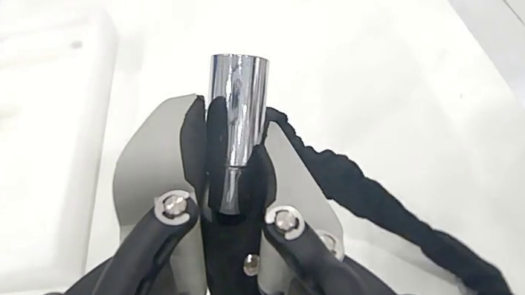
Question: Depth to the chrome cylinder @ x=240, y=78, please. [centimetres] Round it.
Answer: 12 centimetres

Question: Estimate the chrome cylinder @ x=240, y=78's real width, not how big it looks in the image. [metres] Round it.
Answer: 0.02 metres

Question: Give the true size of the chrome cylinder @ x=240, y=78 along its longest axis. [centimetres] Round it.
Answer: 5 centimetres

